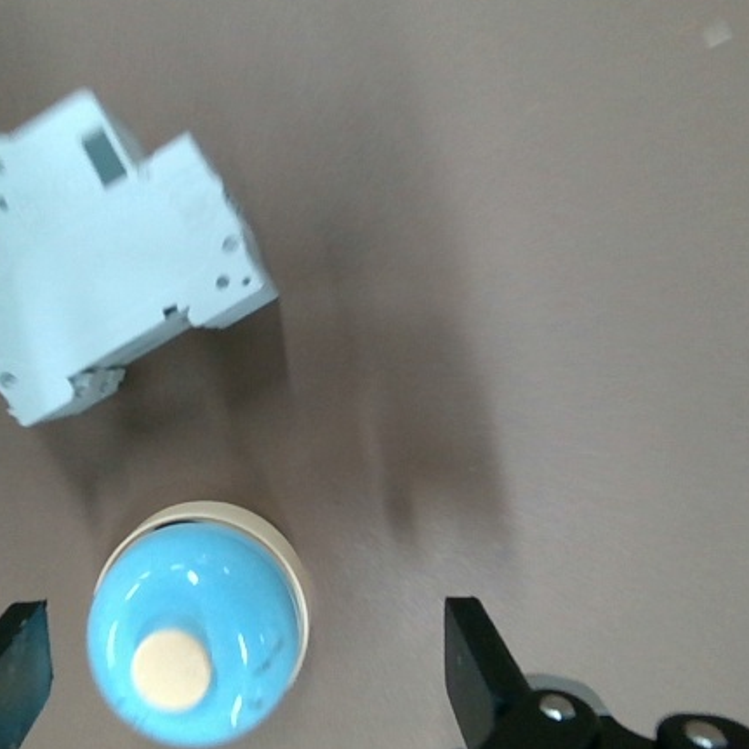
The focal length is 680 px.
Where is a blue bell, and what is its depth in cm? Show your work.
Position in the image: (193, 645)
Edge pixels: (164, 742), (235, 505)
Size in the image = sqrt((235 - 164)^2 + (742 - 505)^2) = 247 px
Actual size: about 6.4 cm
Depth = focal length * actual size / size in the image = 680 * 6.4 / 247 = 17.6 cm
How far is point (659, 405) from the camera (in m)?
0.190
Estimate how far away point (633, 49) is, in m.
0.187
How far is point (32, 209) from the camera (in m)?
0.169
